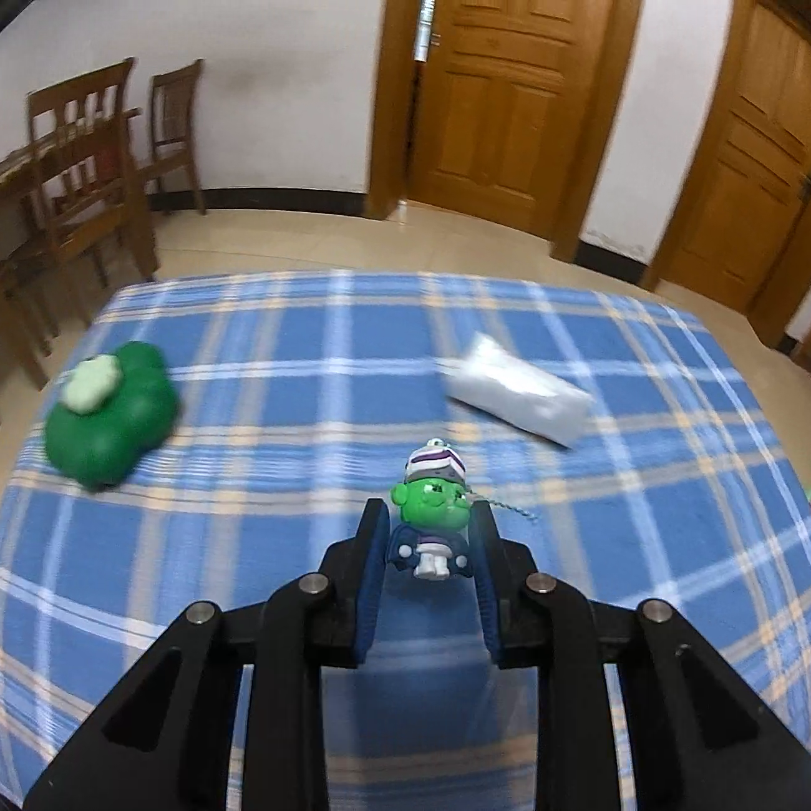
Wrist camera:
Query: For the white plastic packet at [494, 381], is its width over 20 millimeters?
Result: Yes.
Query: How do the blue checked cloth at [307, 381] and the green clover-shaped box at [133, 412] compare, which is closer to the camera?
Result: The green clover-shaped box.
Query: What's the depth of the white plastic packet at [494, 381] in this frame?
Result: 18.6 centimeters.
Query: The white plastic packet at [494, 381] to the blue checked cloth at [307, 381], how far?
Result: 10.1 centimeters.
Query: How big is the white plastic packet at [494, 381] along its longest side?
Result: 7.5 centimeters.
